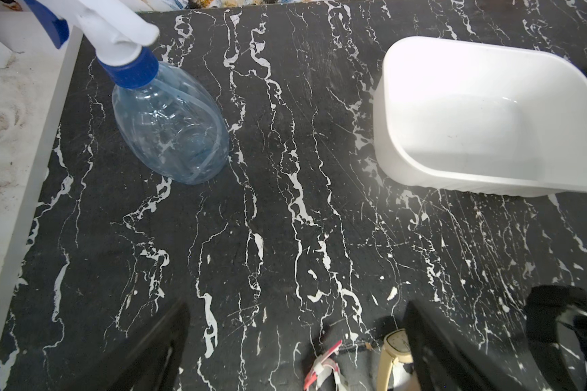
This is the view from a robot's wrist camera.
Suppose the spray bottle at (169, 119) stays put and the tan watch at (396, 352) is blown toward it. Would the tan watch at (396, 352) drift to the right in the photo?
no
Does a band rising from the image's bottom edge touch the tan watch at (396, 352) before it touches the spray bottle at (169, 119)?
yes
Would pushing the tan watch at (396, 352) away from the spray bottle at (169, 119) send it rightward in this image?
yes
